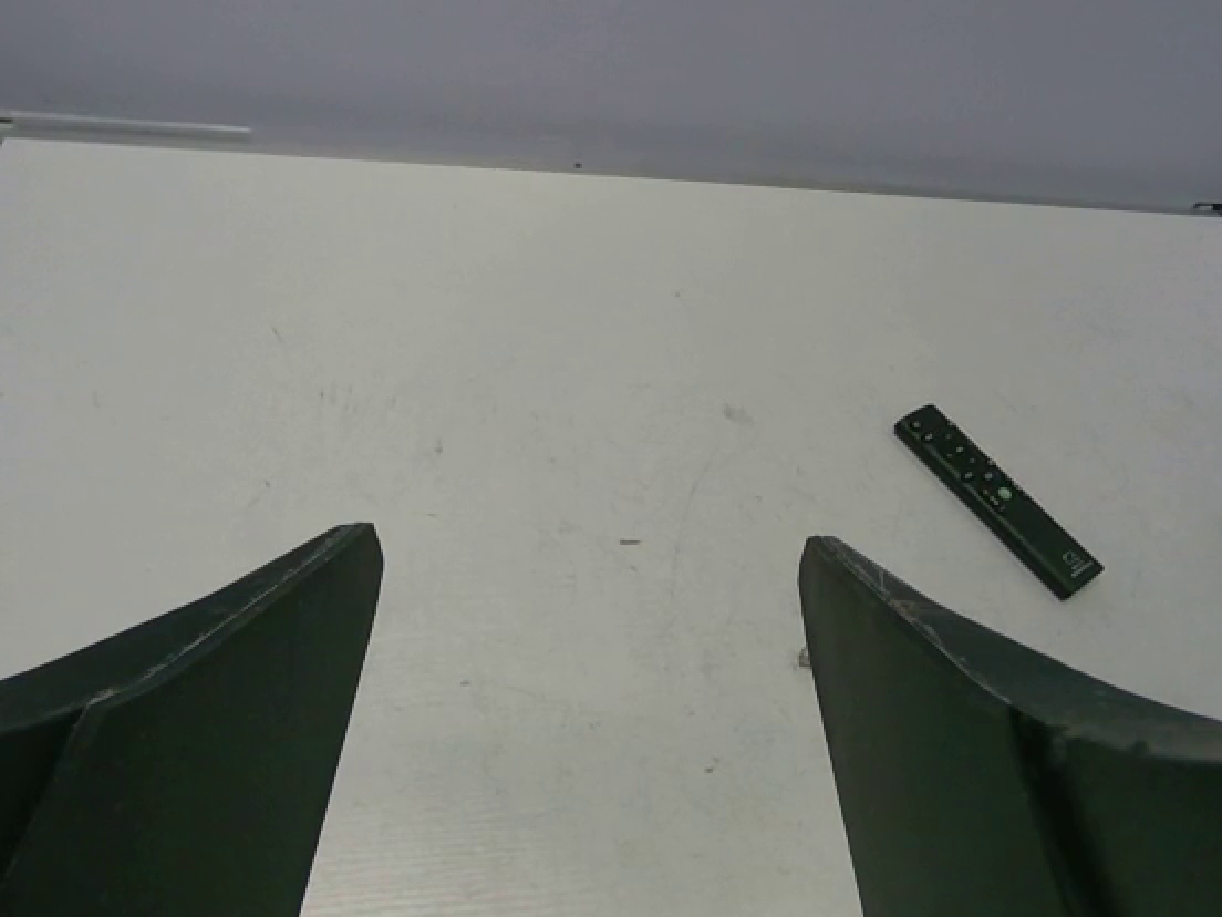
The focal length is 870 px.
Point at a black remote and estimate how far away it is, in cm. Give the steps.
Pixel: (990, 495)
Opposite edges: (910, 414), (1083, 583)
Span in pixels = √((1083 − 910)² + (583 − 414)²) = 242 px
Real span ≈ 14.7 cm
Distance from the camera = focal length × real span / span in pixels = 870 × 14.7 / 242 = 52.8 cm
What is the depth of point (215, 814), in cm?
9.2
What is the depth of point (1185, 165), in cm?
85.9
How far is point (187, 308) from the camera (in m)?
0.538
